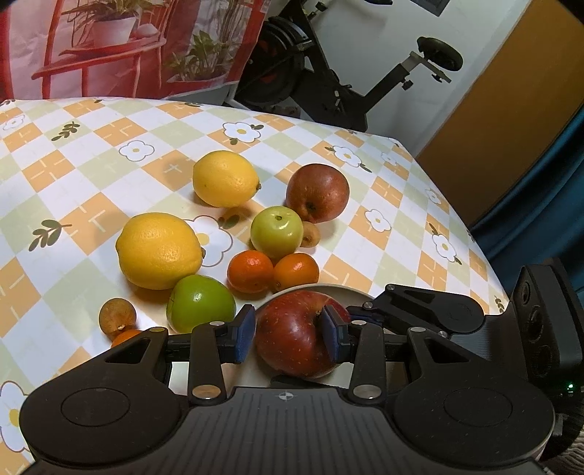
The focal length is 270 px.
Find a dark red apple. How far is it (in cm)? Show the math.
Position in the image: (317, 192)
Endpoints: (287, 186), (348, 200)
Size in the image = sqrt((348 - 287)^2 + (200 - 186)^2) = 63 px
True size ≈ 6.5 cm
Distance = focal length * true size / size in the image = 270 * 6.5 / 63 = 27.9 cm
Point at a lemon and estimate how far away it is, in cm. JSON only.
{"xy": [159, 249], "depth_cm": 16.9}
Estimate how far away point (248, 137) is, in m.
0.372
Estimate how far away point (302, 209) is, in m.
0.277
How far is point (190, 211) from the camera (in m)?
0.257
